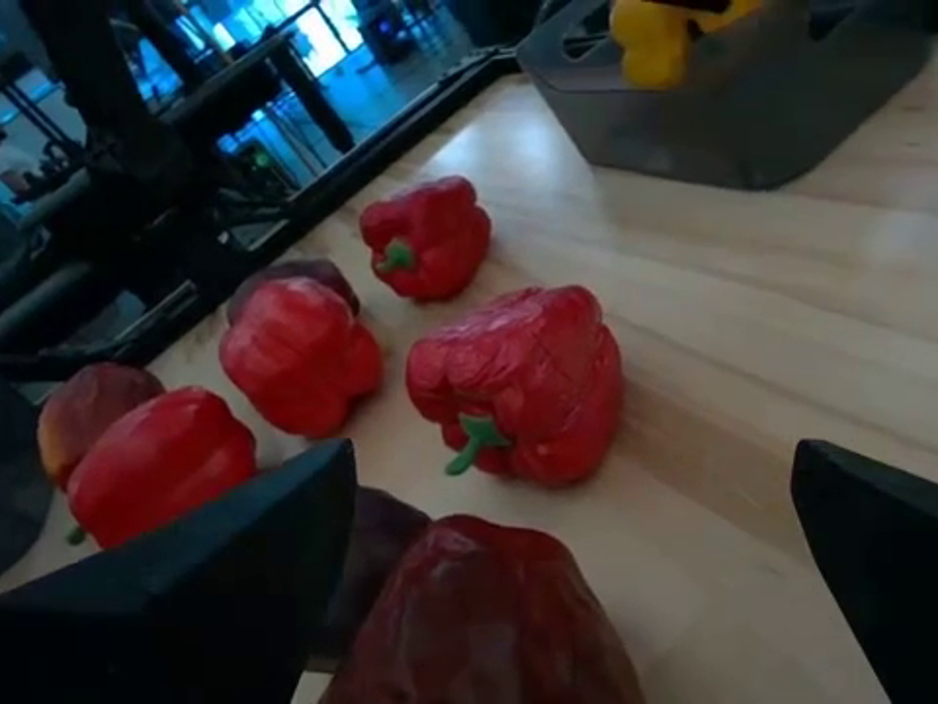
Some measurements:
1. With x growing to the right, is centre_x minus the dark grey basket at (792, 77)'s x less than zero?
Yes
2. The dark grey basket at (792, 77) lands on which side, right or left, if the image is flipped side-to-side?
Left
